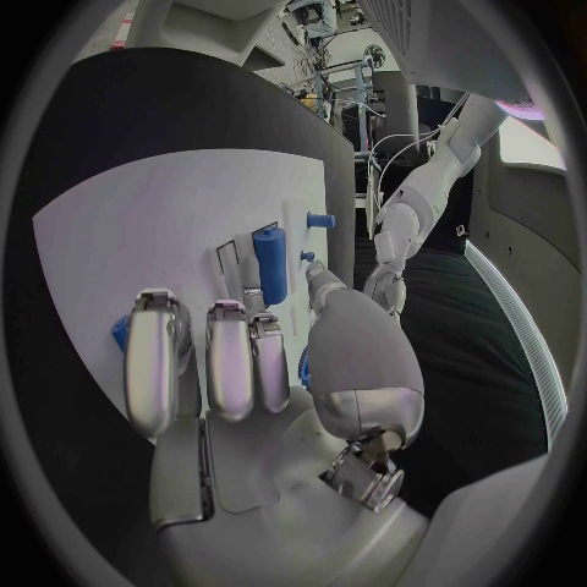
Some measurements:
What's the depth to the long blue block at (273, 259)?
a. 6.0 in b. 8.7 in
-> a. 6.0 in
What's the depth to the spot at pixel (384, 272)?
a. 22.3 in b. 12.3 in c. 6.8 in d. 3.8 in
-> b. 12.3 in
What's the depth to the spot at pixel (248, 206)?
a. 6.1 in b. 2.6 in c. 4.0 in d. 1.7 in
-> a. 6.1 in
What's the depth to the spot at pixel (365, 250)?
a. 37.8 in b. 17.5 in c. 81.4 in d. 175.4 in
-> c. 81.4 in
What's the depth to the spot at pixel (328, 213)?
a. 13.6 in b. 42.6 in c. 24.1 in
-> a. 13.6 in
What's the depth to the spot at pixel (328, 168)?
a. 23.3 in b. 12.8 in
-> b. 12.8 in
